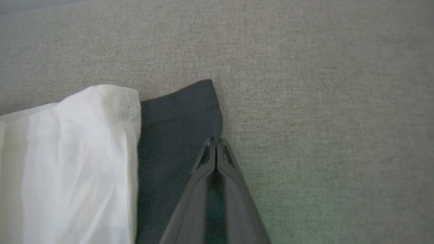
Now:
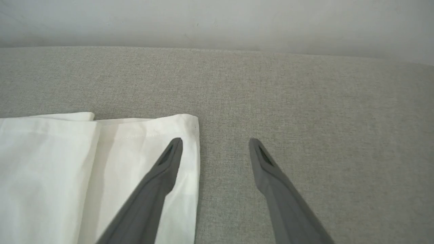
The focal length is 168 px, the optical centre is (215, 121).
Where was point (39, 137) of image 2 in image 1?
out of view
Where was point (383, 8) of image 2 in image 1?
out of view
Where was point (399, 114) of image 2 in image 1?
out of view
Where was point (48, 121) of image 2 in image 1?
out of view
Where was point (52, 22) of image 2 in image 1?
out of view
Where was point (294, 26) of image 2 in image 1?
out of view
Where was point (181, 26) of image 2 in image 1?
out of view
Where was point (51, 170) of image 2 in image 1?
out of view
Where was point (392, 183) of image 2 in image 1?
out of view
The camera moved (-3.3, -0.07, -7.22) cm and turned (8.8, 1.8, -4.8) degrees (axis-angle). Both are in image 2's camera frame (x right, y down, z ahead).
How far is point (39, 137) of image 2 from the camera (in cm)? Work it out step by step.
Match in image 1: out of view, so can't triangulate
Depth by eye ≈ 19.2 cm
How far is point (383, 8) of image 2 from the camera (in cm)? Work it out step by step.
Match in image 1: out of view, so can't triangulate
Depth by eye ≈ 23.2 cm
